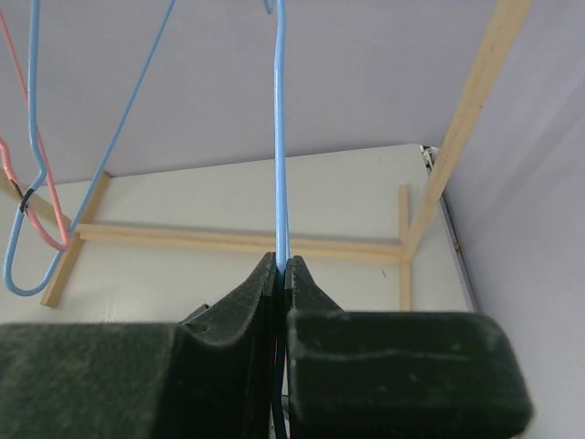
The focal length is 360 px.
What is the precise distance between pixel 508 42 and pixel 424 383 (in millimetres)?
278

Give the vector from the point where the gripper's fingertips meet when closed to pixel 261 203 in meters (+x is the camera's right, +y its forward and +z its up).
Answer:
(-0.068, 0.531, 0.042)

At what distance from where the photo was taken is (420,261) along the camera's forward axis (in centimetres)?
60.0

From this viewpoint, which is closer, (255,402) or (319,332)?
(319,332)

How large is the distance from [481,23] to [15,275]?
34.41 inches

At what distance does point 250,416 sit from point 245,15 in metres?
0.502

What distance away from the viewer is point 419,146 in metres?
0.711

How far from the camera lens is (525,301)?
460 millimetres

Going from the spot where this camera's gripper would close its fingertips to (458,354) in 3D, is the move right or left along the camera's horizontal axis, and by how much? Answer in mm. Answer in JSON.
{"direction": "right", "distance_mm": 17}

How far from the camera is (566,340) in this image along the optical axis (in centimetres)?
38.9

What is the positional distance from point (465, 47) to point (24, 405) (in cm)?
62.3

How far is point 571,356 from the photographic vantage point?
38.4 cm

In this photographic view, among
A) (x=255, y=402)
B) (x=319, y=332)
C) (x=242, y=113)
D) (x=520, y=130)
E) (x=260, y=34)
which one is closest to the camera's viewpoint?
(x=319, y=332)

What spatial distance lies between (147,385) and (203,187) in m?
0.706

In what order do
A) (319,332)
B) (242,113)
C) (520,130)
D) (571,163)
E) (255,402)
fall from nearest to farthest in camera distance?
(319,332), (255,402), (571,163), (520,130), (242,113)

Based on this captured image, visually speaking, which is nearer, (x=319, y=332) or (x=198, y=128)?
(x=319, y=332)

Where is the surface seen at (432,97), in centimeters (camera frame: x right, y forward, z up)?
(22.8, 61.0, 20.4)

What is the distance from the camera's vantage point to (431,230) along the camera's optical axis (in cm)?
62.4

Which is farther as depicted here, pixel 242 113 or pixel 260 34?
pixel 242 113

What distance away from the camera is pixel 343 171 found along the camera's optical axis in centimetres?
69.7

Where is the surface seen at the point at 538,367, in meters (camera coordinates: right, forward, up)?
(0.298, 0.443, -0.187)

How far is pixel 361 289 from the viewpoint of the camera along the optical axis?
0.585m

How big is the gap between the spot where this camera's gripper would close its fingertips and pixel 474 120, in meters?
0.234

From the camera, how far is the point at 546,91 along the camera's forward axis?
1.238 ft

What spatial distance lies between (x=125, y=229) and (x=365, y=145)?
47.7 centimetres

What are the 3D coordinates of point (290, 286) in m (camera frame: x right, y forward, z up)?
(-0.003, 0.103, -0.020)

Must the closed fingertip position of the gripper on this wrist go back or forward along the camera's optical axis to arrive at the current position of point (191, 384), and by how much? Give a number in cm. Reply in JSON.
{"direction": "back", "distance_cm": 11.4}
